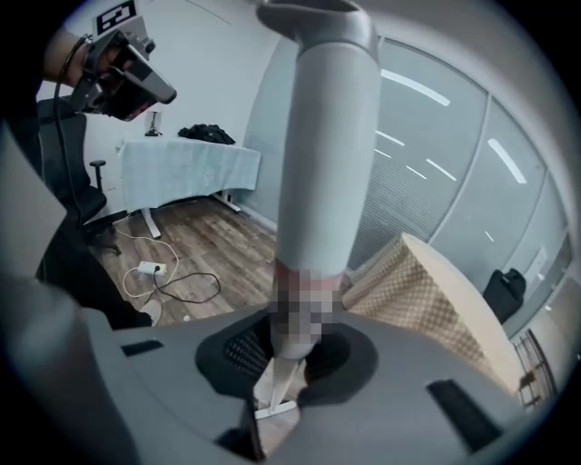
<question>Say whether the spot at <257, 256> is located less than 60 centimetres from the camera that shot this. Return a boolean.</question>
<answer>False</answer>
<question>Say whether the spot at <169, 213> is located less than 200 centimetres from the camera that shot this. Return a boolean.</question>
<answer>True</answer>
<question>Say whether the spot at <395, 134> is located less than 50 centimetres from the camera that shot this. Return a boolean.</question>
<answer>False</answer>
